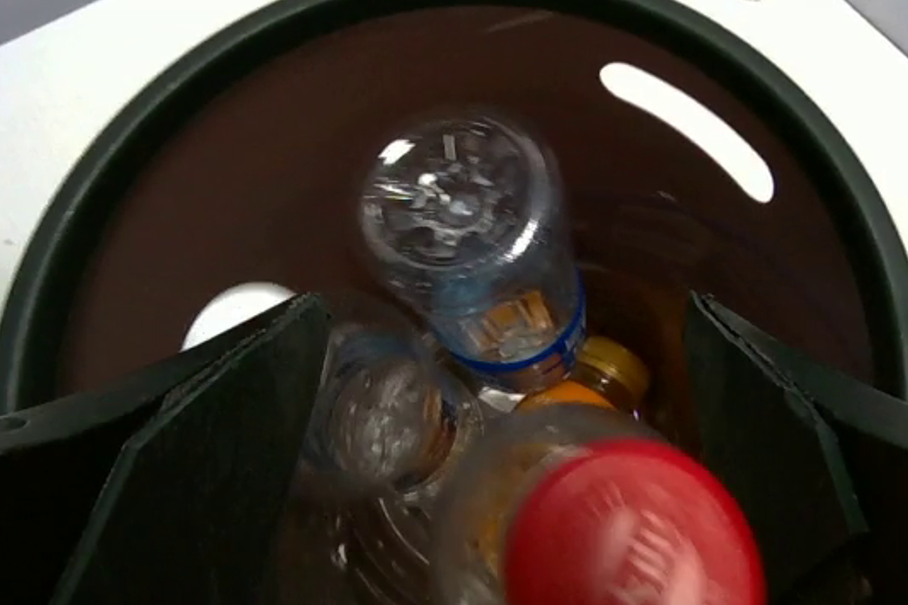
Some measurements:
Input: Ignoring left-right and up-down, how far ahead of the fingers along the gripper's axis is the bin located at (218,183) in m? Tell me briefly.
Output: Looks like 0.044 metres.
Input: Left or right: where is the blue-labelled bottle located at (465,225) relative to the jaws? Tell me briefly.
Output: Left, that's it.
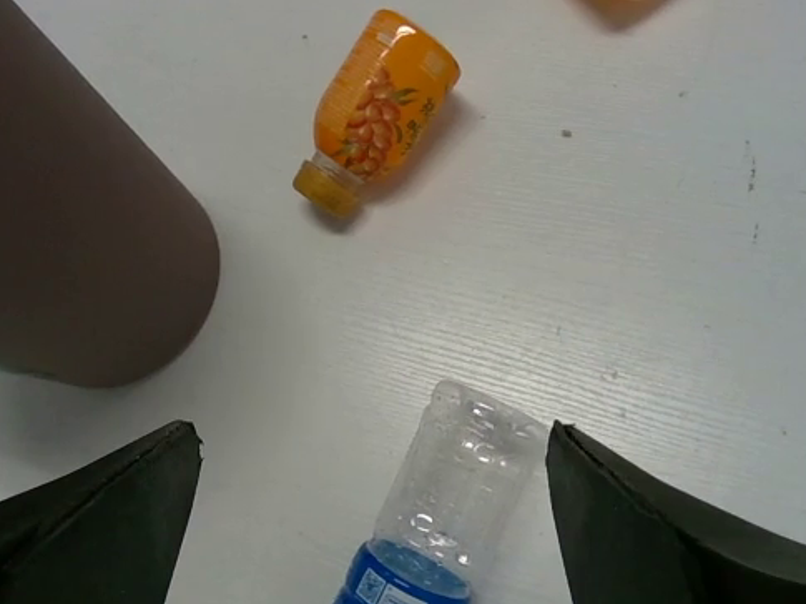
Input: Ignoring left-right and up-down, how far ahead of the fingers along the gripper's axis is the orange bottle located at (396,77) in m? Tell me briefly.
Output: Looks like 0.282 metres.
